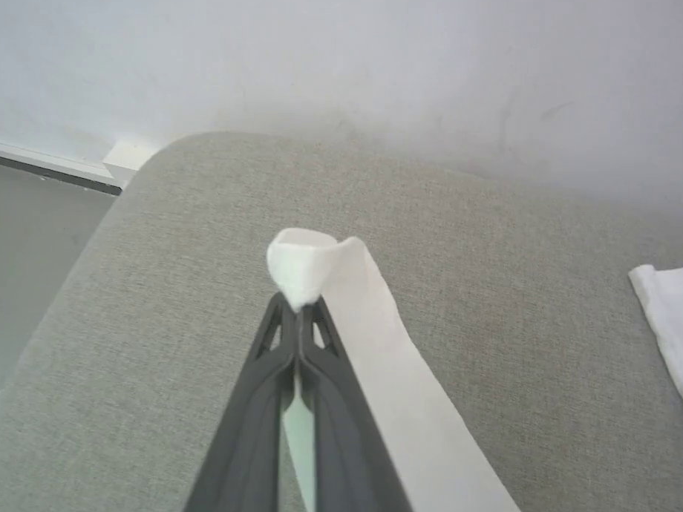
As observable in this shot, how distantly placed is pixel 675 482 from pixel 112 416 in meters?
0.33

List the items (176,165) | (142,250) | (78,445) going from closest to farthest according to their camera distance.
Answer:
(78,445) → (142,250) → (176,165)

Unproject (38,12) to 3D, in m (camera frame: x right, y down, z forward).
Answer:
(-0.372, -0.300, 0.394)

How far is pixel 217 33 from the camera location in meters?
0.37

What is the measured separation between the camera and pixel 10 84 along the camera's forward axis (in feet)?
1.79

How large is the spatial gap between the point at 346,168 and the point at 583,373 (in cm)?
23.4

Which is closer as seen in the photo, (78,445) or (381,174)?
(78,445)

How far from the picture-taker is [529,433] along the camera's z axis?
0.709 feet

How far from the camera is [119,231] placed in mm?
277

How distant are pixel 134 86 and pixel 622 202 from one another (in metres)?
0.62

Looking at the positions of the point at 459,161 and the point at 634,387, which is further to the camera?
the point at 459,161

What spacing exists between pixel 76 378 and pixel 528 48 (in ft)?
1.37

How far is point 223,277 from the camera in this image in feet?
0.85

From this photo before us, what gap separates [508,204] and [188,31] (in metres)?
0.37

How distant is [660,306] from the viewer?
0.26 metres

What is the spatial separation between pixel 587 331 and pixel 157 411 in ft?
0.93

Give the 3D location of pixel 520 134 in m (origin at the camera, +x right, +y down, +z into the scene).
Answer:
(0.179, -0.123, 0.377)

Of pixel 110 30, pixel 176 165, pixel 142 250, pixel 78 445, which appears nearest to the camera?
pixel 78 445

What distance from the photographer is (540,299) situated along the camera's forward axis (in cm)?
26.7

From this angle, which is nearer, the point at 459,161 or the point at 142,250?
the point at 142,250

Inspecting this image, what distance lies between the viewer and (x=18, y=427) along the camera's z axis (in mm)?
205

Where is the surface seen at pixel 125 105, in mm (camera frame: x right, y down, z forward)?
(-327, -228, 517)

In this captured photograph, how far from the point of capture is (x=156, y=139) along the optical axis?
1.888ft
